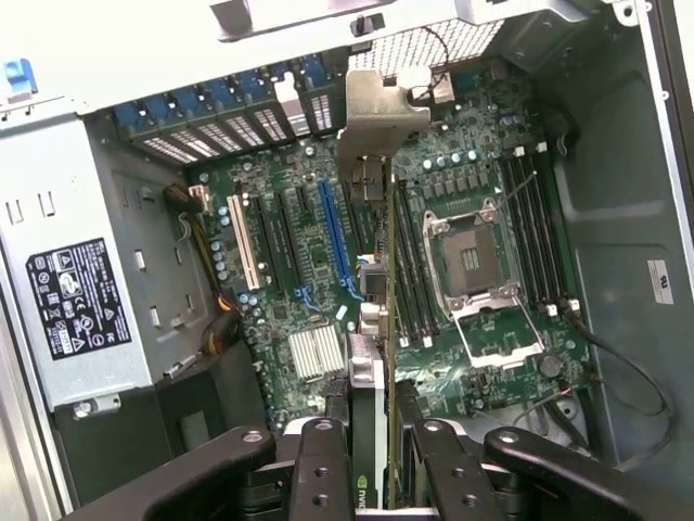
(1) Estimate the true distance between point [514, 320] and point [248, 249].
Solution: Approximately 252 millimetres.
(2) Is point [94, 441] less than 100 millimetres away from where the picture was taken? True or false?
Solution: false
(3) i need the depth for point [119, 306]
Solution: It's roughly 253 millimetres from the lens.
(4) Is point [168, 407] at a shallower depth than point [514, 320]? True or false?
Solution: true
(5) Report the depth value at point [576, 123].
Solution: I'd say 340 millimetres.
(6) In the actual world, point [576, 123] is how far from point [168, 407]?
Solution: The distance is about 365 millimetres.
